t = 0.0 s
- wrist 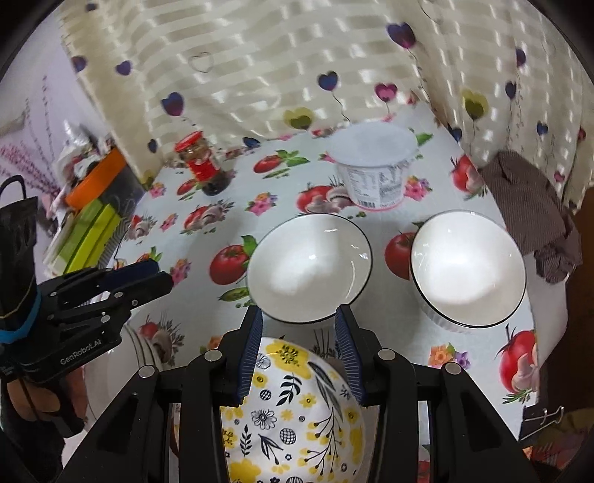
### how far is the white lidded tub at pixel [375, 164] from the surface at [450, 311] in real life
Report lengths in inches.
Approximately 6.9 in

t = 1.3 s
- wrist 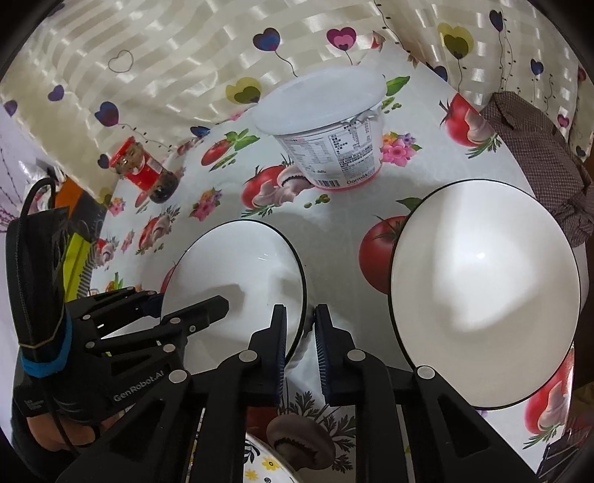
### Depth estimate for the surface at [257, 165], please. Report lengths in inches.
Approximately 11.3 in

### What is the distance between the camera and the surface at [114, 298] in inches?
Approximately 5.6 in

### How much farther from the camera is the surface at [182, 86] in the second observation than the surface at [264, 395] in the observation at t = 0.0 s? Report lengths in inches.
4.5 in

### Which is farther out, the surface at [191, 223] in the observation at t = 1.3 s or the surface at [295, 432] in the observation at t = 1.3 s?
The surface at [191, 223] in the observation at t = 1.3 s

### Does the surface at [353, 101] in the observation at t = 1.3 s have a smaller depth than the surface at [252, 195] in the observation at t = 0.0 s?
Yep

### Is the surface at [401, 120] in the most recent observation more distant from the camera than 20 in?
Nope

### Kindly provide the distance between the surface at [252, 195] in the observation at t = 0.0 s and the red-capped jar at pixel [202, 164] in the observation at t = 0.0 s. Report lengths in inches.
Approximately 4.8 in

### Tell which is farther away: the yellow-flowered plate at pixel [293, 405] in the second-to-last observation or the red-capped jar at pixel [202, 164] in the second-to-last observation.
The red-capped jar

